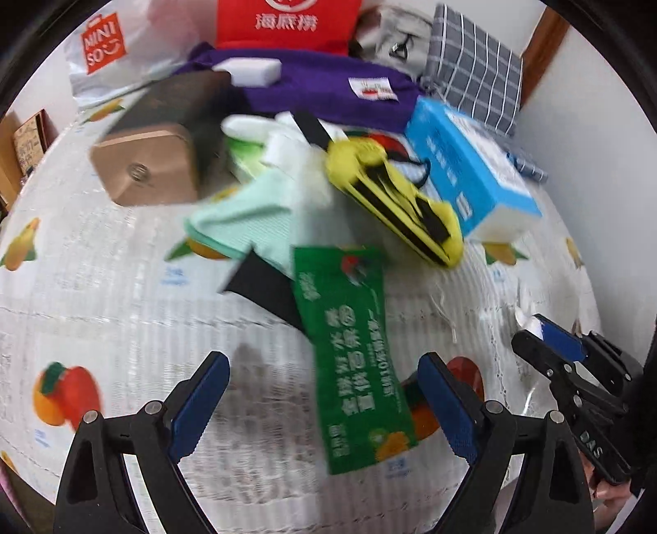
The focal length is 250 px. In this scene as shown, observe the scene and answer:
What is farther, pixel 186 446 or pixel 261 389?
pixel 261 389

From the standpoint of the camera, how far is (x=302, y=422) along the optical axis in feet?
0.382

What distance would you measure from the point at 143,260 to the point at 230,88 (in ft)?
0.545

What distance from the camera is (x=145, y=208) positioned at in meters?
0.149

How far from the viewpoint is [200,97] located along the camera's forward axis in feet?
0.403

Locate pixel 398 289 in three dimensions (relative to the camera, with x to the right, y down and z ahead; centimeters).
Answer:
(4.8, 0.3, 15.9)

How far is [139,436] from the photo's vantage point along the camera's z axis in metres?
0.050

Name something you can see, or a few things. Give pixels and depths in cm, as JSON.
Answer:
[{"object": "flat green printed snack pouch", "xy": [353, 357], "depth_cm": 12.6}]

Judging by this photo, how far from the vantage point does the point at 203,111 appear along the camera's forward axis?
125mm

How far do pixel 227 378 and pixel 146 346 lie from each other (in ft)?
0.187

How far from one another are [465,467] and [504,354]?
0.091 metres

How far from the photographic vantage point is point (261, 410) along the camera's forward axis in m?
0.115

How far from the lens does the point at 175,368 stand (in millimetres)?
113

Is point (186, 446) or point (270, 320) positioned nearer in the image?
point (186, 446)

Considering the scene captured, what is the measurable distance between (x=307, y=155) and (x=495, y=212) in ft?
0.472

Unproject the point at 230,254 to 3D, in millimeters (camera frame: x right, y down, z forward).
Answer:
(-55, -18, 141)

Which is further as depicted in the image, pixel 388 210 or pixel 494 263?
pixel 494 263

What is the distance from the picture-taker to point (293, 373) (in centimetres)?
12.6
